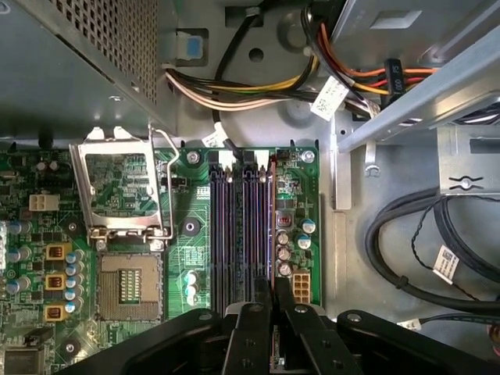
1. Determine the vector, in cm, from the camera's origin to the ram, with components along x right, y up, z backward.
1.2, -2.1, -18.5
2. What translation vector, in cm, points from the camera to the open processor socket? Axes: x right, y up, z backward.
-7.8, -6.4, -19.1
